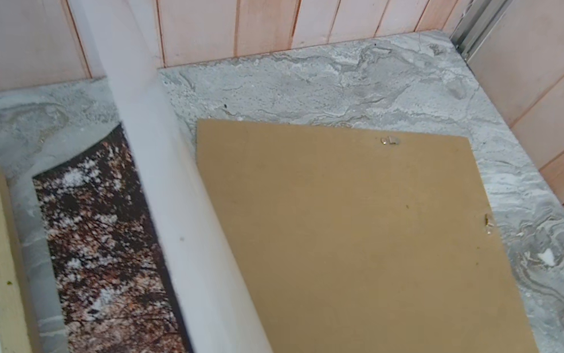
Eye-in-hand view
The surface at (429,166) and the surface at (6,55) are thirty-eight centimetres apart.
The range from the camera to the surface at (66,319) is twenty-eight centimetres.
Behind the surface at (43,327), at a greater camera distance, sits the surface at (6,55), by seven centimetres.
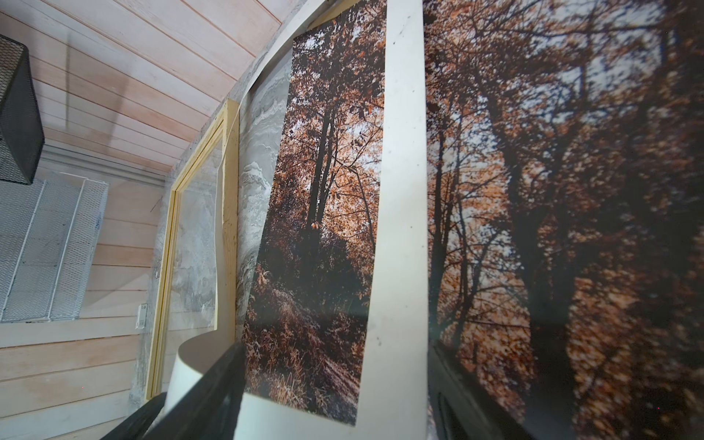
The surface at (62,245) and the surface at (137,80) are forty-three centimetres apart.
The range from the camera to the surface at (622,364) is nine centimetres.
Behind the surface at (550,114), at a greater camera distance, sits the surface at (137,80), by thirty-five centimetres.
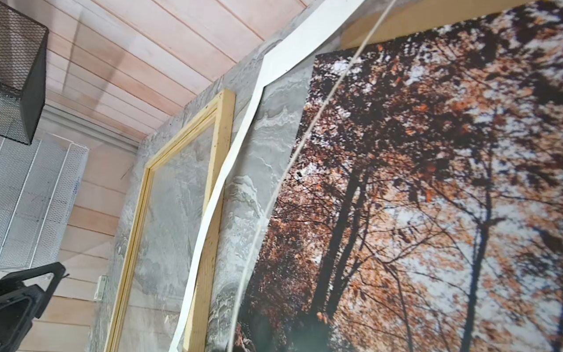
The surface at (317,245) and the surface at (118,180) are eighty-one centimetres apart.
The range from the camera to the surface at (456,138) is nineteen centimetres.
Behind the surface at (317,245), at a greater camera distance, sits the surface at (124,281), by thirty centimetres.
